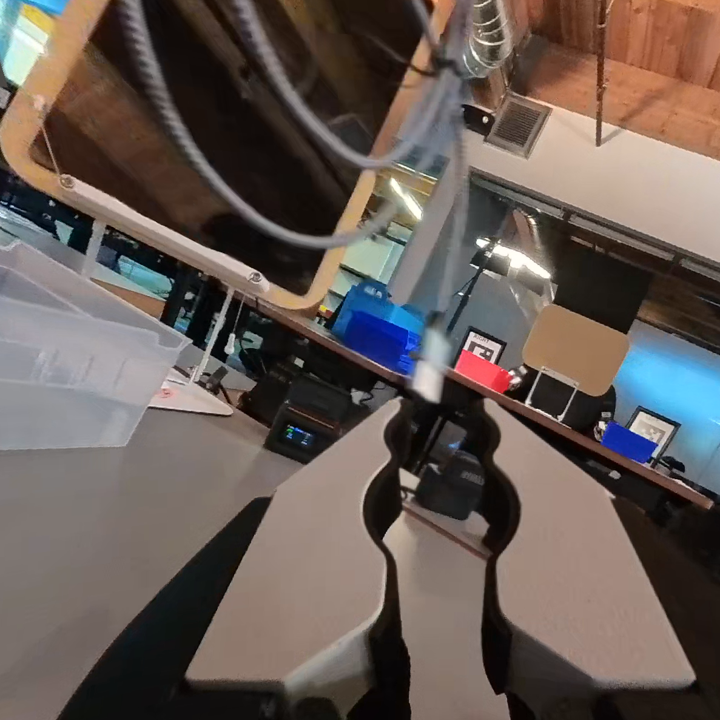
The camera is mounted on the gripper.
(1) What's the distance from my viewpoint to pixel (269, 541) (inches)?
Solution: 3.3 in
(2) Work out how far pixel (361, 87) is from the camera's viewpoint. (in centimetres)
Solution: 68.7 cm
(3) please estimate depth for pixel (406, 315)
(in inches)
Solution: 96.5 in
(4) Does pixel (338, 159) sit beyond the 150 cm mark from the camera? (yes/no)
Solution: no
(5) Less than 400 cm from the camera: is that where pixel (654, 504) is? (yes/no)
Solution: yes
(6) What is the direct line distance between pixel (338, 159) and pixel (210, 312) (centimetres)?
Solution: 197.6 cm
